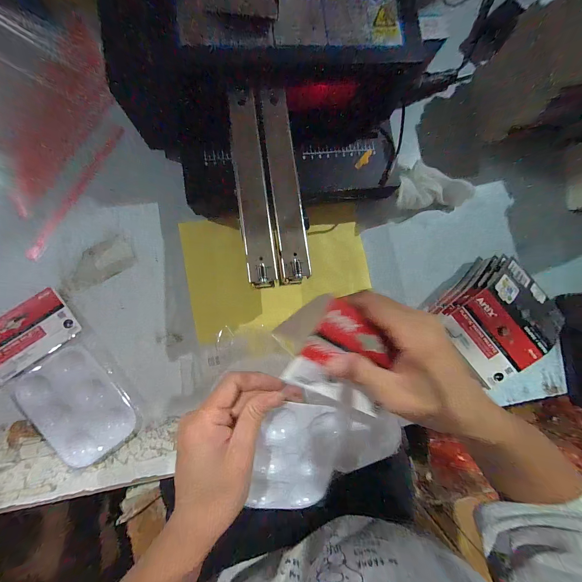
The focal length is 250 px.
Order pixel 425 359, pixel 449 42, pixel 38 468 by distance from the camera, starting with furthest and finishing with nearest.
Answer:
pixel 449 42 > pixel 38 468 > pixel 425 359

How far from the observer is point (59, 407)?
0.280 meters

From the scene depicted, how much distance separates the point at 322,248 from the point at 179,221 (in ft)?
0.619

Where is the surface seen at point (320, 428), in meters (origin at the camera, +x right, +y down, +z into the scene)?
(0.026, 0.124, 0.222)

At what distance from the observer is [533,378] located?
14.30 inches

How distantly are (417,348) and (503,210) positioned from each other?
0.357 metres

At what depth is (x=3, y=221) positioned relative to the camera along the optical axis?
0.354 m

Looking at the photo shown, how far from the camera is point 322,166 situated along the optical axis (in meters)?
0.307

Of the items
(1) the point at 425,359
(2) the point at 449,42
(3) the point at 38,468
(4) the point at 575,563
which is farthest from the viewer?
(2) the point at 449,42

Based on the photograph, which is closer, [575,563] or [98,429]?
[575,563]

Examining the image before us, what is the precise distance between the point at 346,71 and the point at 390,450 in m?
0.409

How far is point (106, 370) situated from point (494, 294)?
0.459 meters

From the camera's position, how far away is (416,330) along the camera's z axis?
0.524 ft

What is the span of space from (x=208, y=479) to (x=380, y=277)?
11.63 inches

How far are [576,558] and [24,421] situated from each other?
52.9cm

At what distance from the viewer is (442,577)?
19.8 centimetres

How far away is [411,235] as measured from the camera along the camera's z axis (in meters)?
0.359

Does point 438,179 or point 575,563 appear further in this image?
point 438,179

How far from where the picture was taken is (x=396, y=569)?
201 mm

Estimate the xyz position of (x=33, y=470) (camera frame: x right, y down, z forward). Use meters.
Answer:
(-0.294, 0.204, 0.281)

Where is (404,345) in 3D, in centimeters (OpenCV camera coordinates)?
(7.4, 3.5, 16.1)

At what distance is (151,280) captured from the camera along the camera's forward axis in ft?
1.021

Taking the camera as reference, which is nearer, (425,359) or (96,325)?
(425,359)
